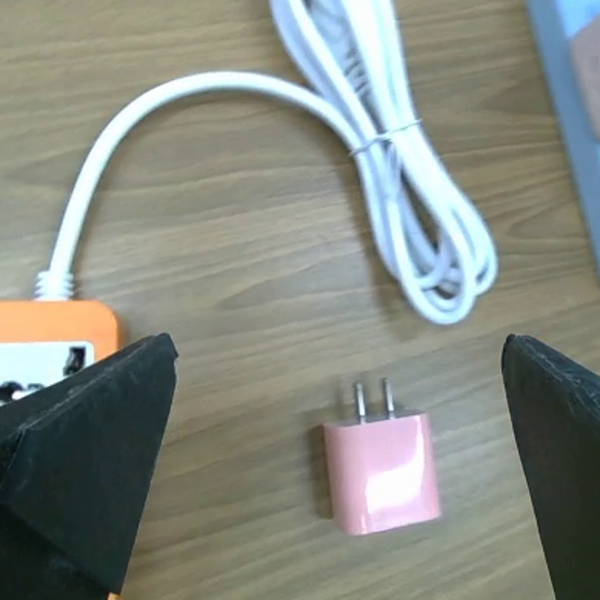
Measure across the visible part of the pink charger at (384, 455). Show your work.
Actual size: about 4.2 cm
Edges: (327, 463), (431, 449)
Size in the image = sqrt((431 - 327)^2 + (463 - 449)^2) = 105 px
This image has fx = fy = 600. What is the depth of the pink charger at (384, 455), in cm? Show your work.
Depth = focal length * actual size / size in the image = 600 * 4.2 / 105 = 24.0 cm
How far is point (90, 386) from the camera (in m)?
0.107
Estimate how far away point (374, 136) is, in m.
0.254
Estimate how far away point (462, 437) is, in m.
0.275
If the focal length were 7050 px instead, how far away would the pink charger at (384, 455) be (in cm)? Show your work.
Depth = focal length * actual size / size in the image = 7050 * 4.2 / 105 = 282.0 cm
